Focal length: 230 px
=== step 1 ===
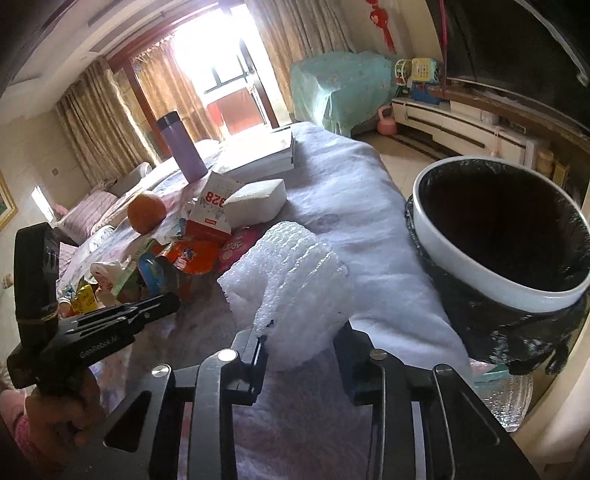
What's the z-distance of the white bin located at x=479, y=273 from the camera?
About 9.9cm from the camera.

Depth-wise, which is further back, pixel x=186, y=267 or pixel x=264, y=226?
The more distant is pixel x=264, y=226.

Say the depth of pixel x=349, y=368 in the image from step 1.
Maybe 7.7cm.

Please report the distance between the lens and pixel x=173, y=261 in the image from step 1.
The depth is 18.5cm.

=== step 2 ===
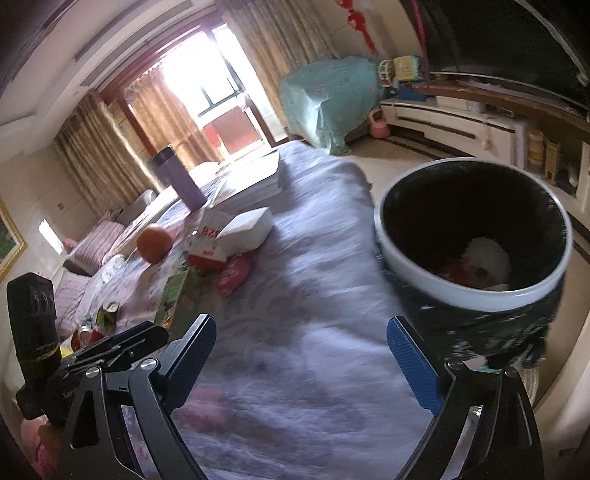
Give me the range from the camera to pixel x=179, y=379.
Pixel x=179, y=379 sits about 6.8cm away.

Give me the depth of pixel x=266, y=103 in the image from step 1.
Close to 223.1cm.

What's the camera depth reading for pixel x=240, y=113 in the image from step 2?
320.1cm.

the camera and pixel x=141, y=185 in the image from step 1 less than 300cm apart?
yes

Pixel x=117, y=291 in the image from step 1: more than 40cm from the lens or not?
no

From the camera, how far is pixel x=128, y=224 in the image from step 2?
Approximately 210.4cm.

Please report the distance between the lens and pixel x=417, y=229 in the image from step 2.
24.7cm from the camera.

